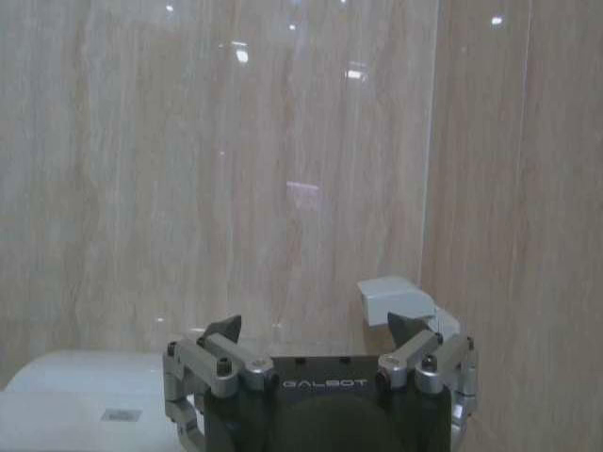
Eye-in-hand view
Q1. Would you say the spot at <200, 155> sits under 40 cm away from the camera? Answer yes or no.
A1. no

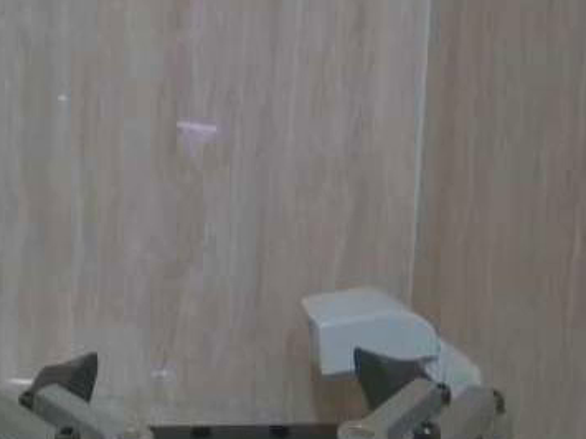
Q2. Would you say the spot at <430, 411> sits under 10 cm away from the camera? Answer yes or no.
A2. no

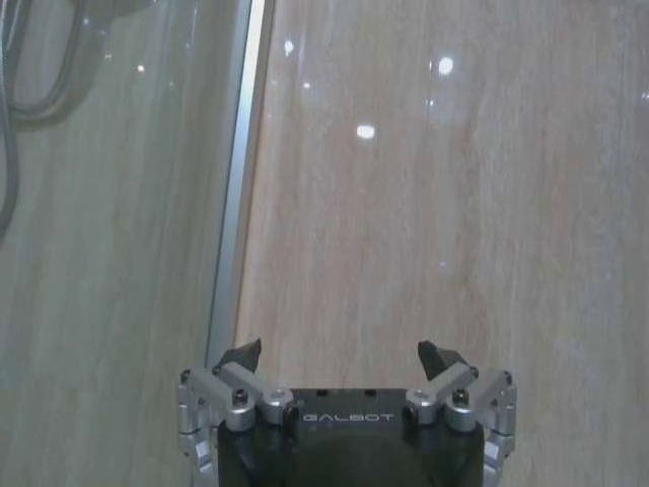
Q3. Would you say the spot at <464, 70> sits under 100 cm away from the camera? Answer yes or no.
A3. yes

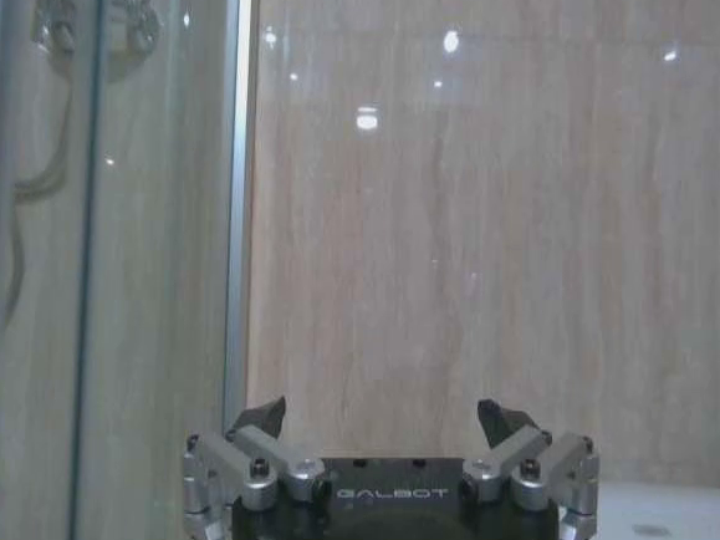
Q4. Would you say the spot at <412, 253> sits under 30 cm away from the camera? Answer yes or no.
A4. no

